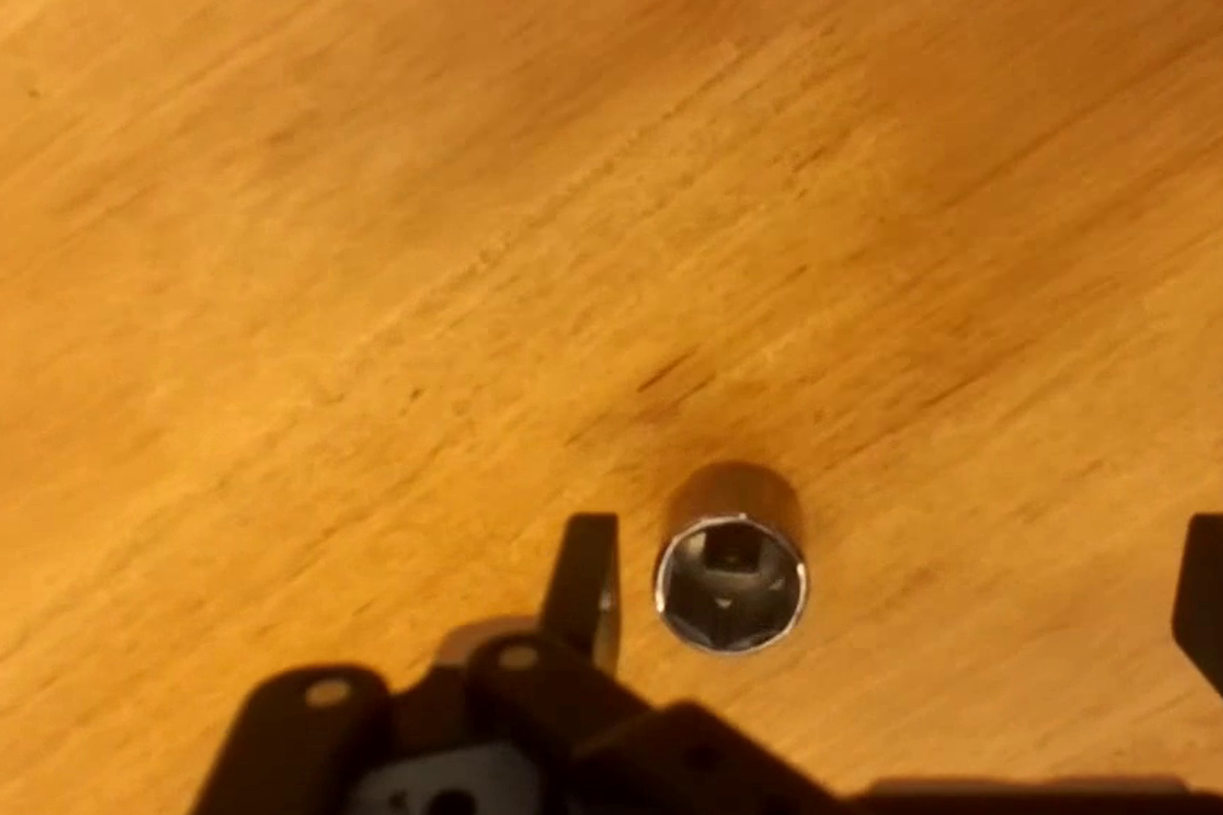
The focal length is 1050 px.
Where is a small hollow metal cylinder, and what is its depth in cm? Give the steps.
Position in the image: (732, 585)
Edges: (731, 463), (731, 652)
Size in the image = 652 − 463 = 189 px
Actual size ≈ 3.6 cm
Distance = focal length × actual size / size in the image = 1050 × 3.6 / 189 = 20.0 cm
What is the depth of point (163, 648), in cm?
21.9
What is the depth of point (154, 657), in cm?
22.0
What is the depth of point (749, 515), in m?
0.182
